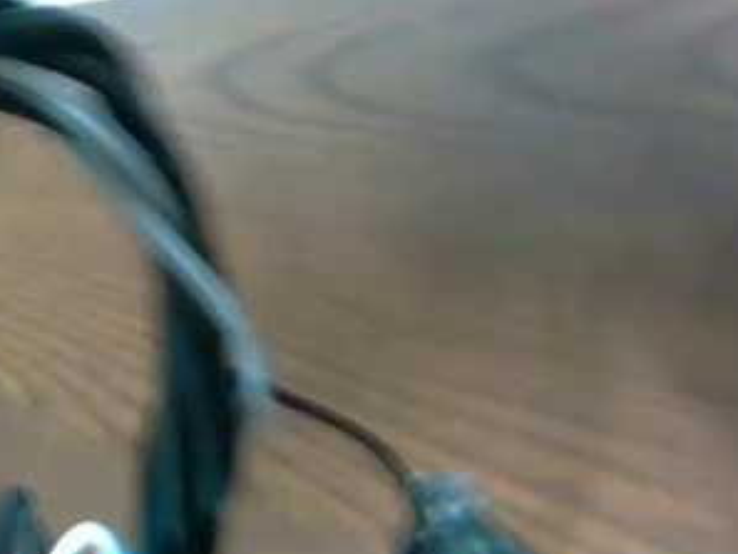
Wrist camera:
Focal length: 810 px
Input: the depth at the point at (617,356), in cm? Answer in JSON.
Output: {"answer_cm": 32.2}
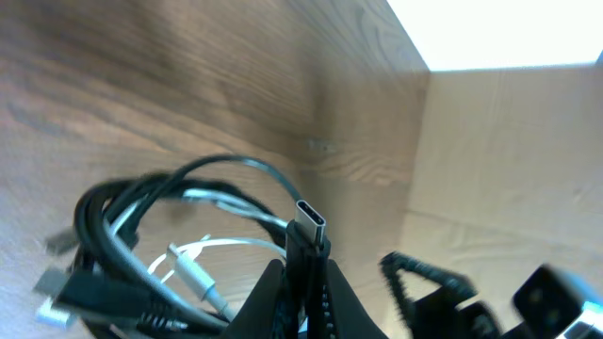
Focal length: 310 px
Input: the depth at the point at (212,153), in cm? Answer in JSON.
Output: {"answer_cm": 30.6}
